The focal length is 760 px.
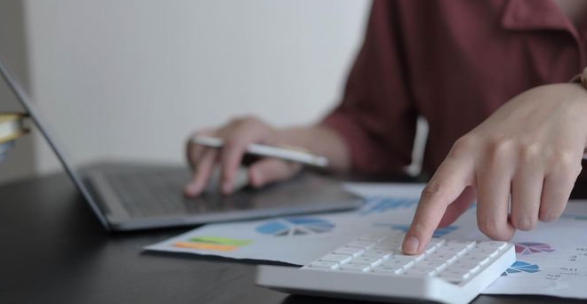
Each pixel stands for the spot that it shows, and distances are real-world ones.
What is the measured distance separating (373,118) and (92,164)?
1.61ft

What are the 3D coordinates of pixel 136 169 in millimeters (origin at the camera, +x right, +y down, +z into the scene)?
(-260, 29, 1253)

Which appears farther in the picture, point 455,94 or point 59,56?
point 59,56

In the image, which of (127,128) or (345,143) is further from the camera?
(127,128)

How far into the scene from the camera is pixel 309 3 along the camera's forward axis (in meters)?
2.89

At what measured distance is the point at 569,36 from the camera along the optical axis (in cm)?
97

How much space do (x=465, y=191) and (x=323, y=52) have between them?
2.35 metres

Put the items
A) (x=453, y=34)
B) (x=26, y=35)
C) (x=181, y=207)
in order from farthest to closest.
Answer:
(x=26, y=35) > (x=453, y=34) > (x=181, y=207)

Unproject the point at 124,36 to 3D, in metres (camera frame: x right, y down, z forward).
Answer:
(-0.61, -0.42, 2.71)

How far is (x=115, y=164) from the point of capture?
1314 mm

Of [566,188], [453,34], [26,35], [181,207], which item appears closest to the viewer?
[566,188]

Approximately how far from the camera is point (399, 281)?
454 millimetres

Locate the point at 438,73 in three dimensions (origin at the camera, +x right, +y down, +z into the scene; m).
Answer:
(0.22, -0.12, 1.17)

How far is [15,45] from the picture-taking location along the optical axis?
249cm

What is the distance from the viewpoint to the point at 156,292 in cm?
55

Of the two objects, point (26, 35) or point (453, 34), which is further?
point (26, 35)

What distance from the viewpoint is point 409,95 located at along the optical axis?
1268mm

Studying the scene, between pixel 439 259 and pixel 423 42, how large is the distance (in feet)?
2.38

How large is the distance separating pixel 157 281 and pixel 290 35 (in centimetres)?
239

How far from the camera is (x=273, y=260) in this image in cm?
62

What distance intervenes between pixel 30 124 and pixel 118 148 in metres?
2.08

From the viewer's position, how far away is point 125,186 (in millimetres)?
968

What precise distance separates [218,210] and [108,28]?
2.02m
